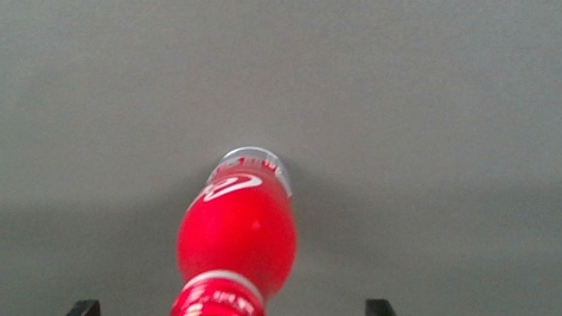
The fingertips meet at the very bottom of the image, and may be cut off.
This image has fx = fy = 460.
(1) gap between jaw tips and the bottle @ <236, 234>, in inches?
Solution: Distance is 1.0in.
